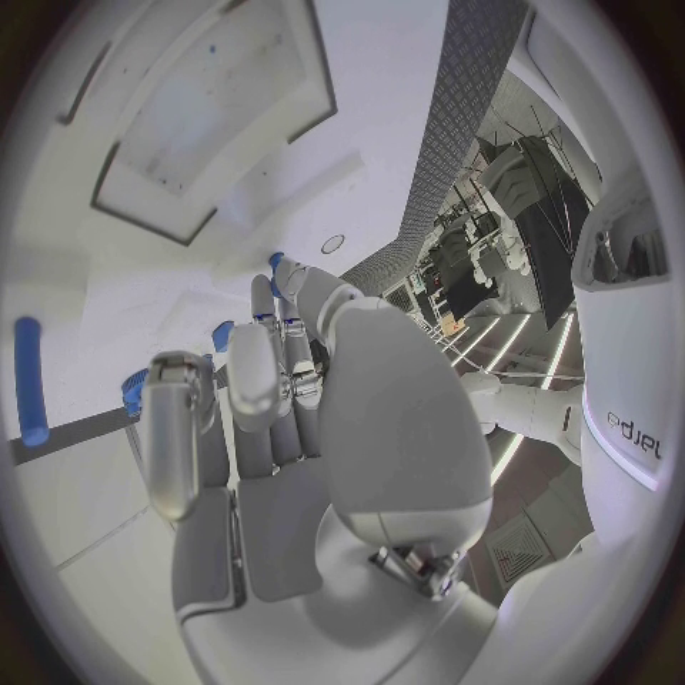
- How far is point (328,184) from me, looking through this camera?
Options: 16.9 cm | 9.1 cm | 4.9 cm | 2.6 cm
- 9.1 cm
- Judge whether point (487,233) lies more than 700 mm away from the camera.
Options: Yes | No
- Yes
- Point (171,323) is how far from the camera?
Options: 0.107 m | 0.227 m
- 0.107 m
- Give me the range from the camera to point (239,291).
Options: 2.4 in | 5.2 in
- 5.2 in
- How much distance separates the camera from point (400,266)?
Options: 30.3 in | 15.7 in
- 15.7 in
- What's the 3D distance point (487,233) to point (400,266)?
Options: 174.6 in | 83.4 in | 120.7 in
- 83.4 in
